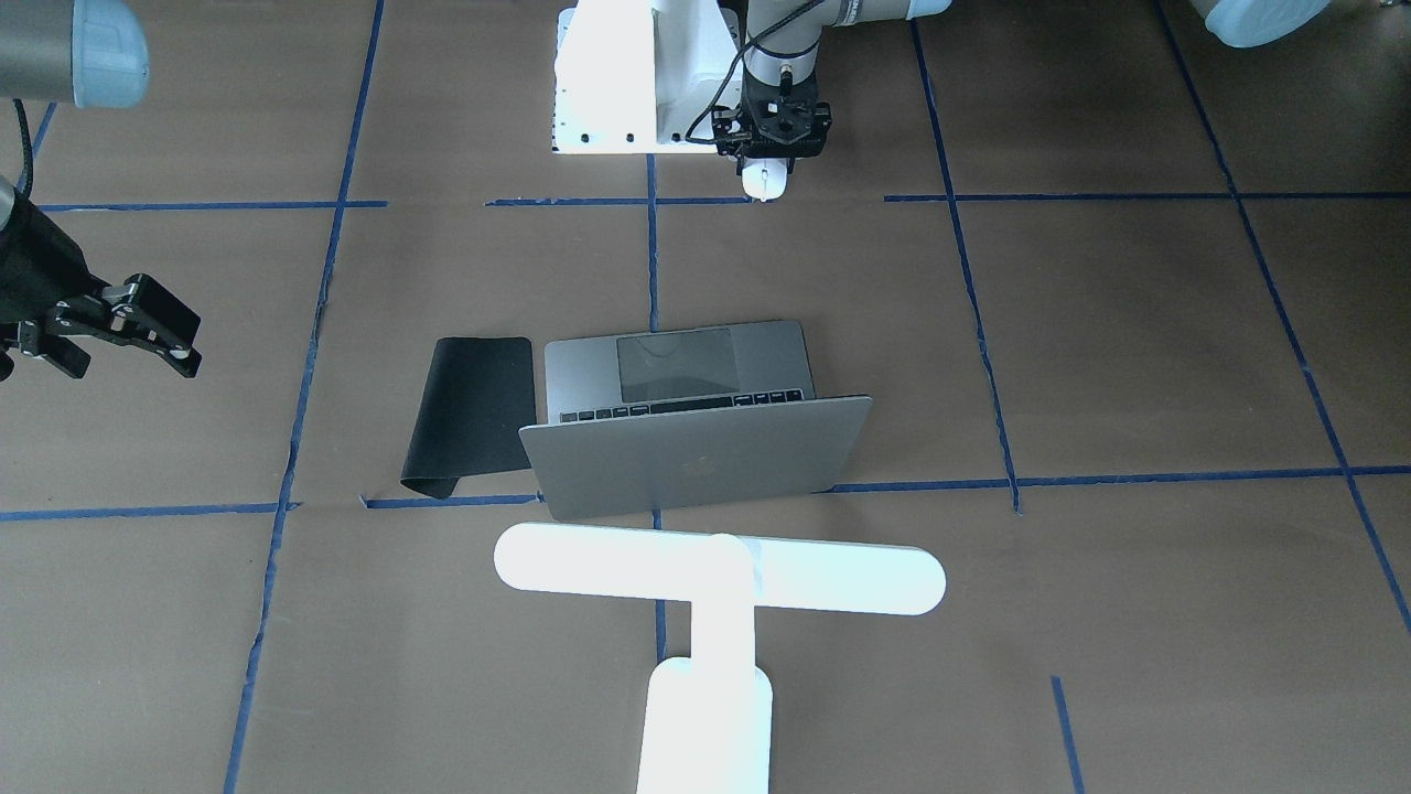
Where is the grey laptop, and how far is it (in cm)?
(684, 421), 65.2 cm
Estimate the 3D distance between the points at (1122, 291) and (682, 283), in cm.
56.0
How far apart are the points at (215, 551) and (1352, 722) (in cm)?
117.1
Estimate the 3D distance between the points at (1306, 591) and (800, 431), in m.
0.601
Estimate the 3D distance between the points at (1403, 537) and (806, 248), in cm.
74.9
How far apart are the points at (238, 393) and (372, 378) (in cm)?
14.4
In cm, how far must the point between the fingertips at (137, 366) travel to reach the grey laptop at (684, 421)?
43.9
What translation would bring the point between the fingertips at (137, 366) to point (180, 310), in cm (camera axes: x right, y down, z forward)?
7.2, -3.8, -5.5
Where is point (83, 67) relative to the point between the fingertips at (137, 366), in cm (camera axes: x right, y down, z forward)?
3.9, -19.4, -9.9
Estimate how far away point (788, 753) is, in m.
0.734
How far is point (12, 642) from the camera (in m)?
0.748
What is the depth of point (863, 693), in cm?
75.8
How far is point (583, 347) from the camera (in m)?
0.890
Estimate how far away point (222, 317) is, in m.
0.900
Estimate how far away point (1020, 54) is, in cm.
113.2
